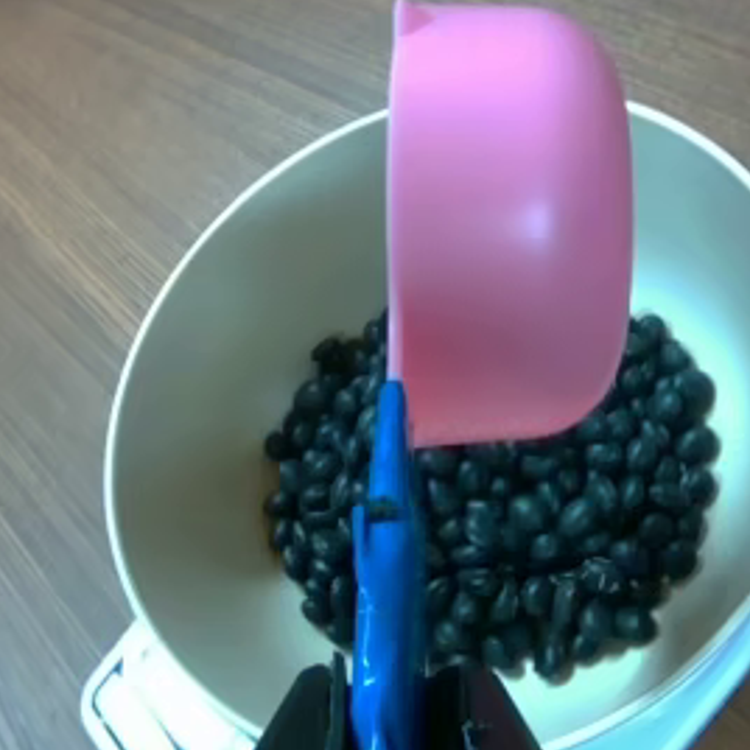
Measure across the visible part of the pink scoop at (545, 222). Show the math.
Physical span ≈ 3.5 cm
Opposite edges: (390, 222), (631, 222)
Span in the image = 631 - 390 = 241 px
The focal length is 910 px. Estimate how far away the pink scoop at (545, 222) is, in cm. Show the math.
Distance = focal length · physical span / span in the image = 910 · 3.5 / 241 = 13.2 cm
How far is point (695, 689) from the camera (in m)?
0.23
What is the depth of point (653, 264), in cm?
24.3
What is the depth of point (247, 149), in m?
0.41
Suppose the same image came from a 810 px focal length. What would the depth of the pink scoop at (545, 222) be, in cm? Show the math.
Distance = focal length · physical span / span in the image = 810 · 3.5 / 241 = 11.8 cm
